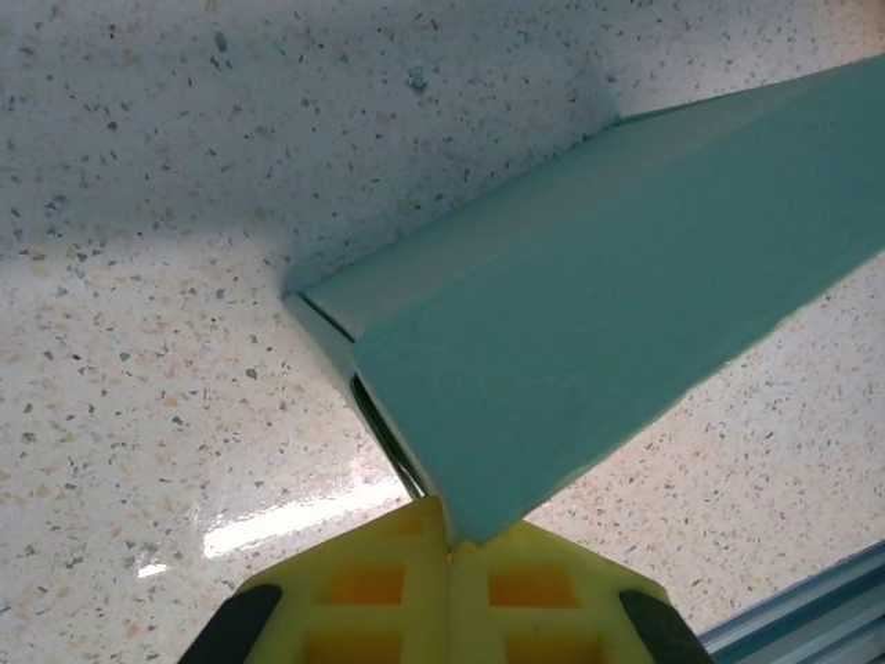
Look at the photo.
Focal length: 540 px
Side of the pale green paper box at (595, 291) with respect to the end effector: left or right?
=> right
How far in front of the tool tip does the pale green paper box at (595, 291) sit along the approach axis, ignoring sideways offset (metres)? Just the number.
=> 0.018
